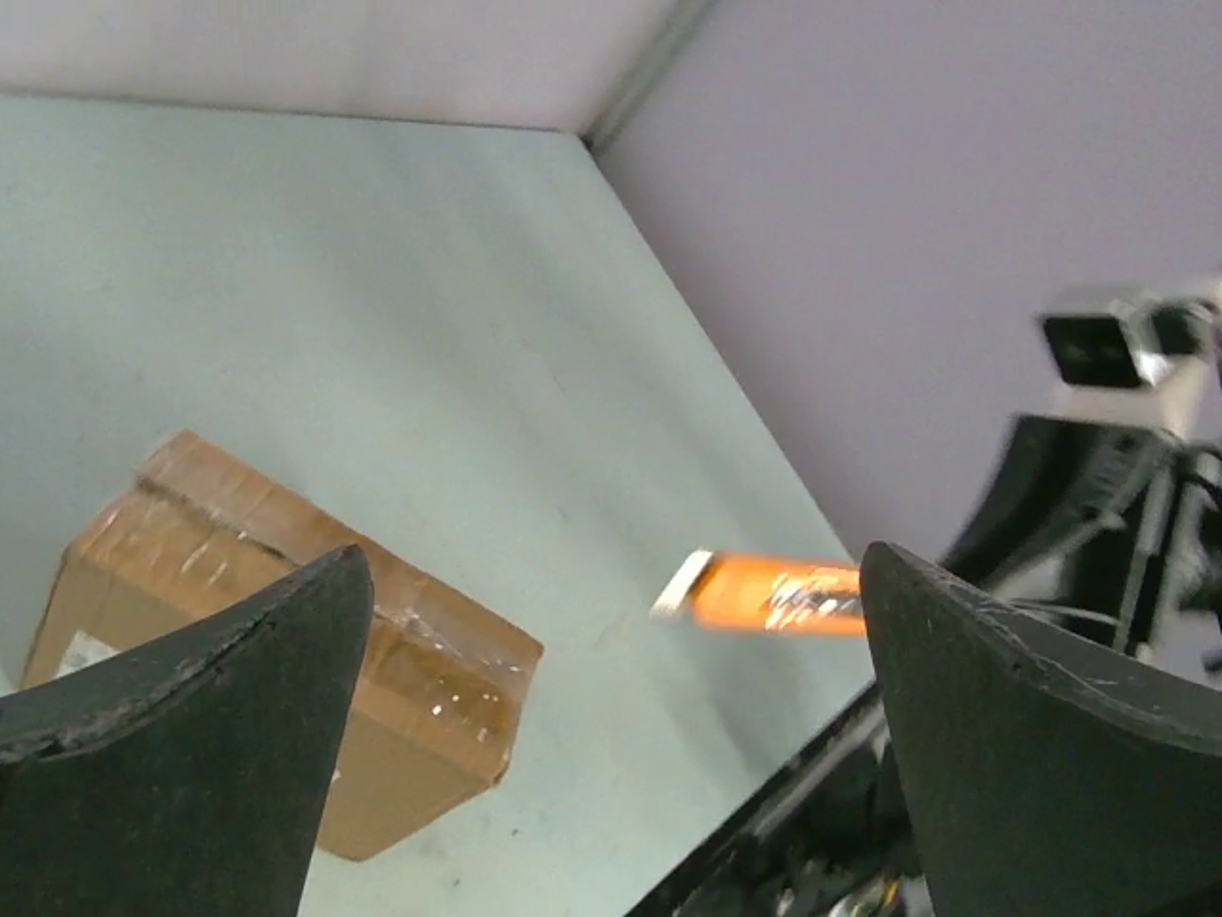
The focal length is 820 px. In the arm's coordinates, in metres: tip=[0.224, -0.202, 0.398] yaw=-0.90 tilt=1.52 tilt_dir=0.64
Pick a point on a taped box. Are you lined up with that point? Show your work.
Taped box: pixel (210, 530)
Going straight down, the gripper lands at: (203, 879)
Error right in the picture ≈ -0.056 m
Error up in the picture ≈ 0.100 m
Picture right, in the arm's axes = (cos(yaw), sin(yaw)) = (cos(-0.90), sin(-0.90)) = (0.622, -0.783)
Picture up, in the arm's axes = (-sin(yaw), cos(yaw)) = (0.783, 0.622)
Move = error right * picture right + error up * picture up = -0.056 * (0.622, -0.783) + 0.100 * (0.783, 0.622) = (0.043, 0.106) m
Goal = tip + move = (0.224, -0.202) + (0.043, 0.106) = (0.267, -0.096) m
Distance to move = sqrt(0.043^2 + 0.106^2) = 0.114 m
Lined up (within 0.02 m)? 0.114 >= 0.02, so no
